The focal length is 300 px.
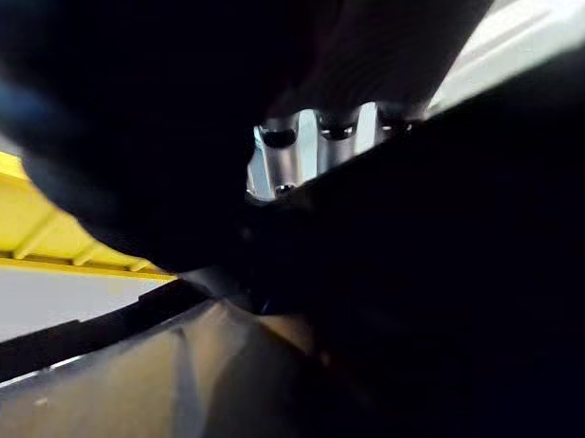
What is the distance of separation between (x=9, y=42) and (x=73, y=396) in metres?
0.118

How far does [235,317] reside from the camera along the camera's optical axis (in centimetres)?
8.0

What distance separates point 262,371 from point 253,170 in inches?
3.84

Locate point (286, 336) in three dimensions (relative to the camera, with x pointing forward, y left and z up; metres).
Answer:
(0.066, 0.001, -0.026)

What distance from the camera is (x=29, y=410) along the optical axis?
0.113 m

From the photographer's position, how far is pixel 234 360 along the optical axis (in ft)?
0.229

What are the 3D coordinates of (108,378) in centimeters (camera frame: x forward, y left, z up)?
(8.8, 5.7, -4.9)

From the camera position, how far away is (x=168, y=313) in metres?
0.139

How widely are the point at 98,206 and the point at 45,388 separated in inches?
3.87

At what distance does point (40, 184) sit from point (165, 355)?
0.055 meters

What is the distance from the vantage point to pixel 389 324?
6.0 cm

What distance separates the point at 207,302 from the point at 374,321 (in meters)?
0.056

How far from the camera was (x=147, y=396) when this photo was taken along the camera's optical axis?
0.262 ft

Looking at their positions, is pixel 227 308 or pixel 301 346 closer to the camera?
pixel 301 346

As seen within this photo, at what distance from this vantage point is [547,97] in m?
0.060

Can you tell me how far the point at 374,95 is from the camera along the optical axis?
7.2 centimetres

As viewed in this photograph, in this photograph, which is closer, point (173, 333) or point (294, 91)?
point (294, 91)

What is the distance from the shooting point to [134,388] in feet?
0.268

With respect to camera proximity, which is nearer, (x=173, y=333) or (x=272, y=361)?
(x=272, y=361)

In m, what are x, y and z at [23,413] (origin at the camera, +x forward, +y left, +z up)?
(0.112, 0.109, -0.079)
